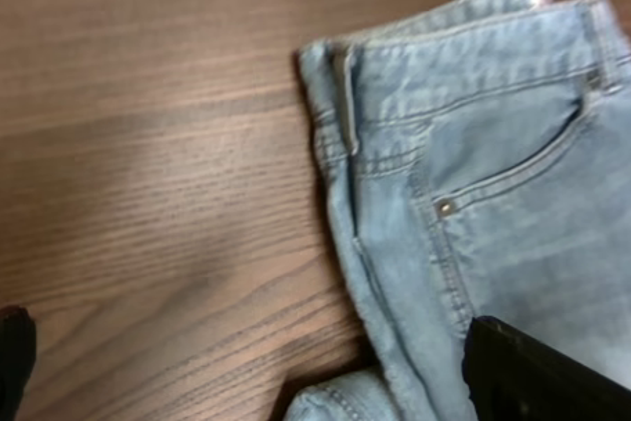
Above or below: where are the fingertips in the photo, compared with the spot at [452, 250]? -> below
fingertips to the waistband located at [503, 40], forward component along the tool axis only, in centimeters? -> 16.6 cm
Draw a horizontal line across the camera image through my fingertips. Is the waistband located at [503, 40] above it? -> yes
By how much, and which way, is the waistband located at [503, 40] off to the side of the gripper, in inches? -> right by 5.1 in
